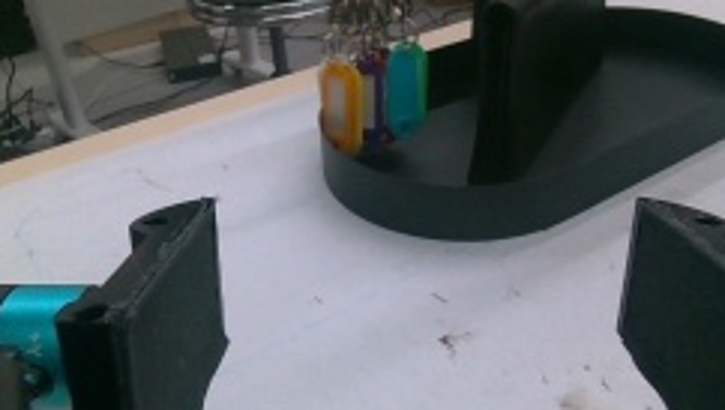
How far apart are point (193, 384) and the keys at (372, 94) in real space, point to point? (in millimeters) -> Just about 266 millimeters.
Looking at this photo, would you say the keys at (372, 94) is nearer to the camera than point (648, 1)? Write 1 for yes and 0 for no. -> 1
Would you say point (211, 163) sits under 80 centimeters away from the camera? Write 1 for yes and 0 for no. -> 1
